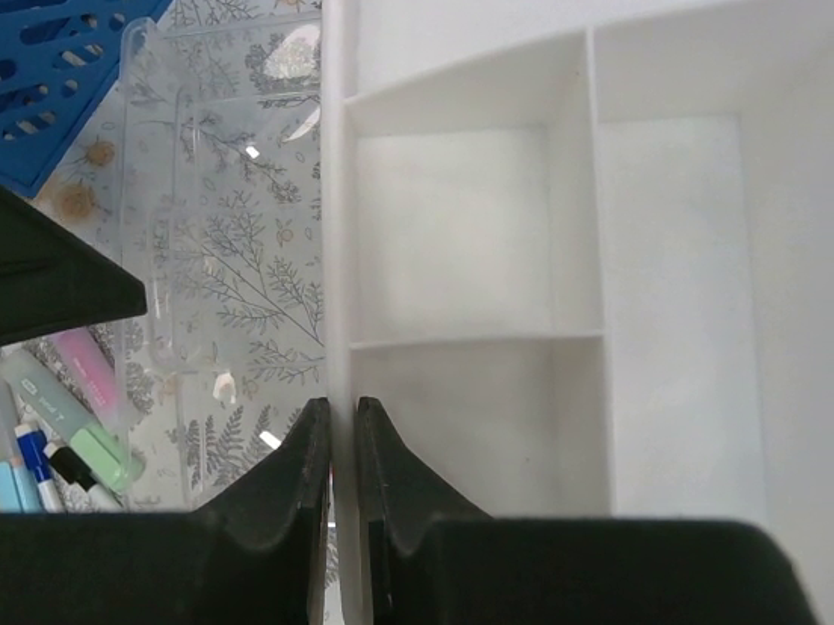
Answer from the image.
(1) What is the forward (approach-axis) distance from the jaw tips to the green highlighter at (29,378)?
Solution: around 143mm
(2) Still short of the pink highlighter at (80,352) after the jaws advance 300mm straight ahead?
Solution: nope
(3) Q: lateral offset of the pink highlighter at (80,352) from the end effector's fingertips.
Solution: left: 173mm
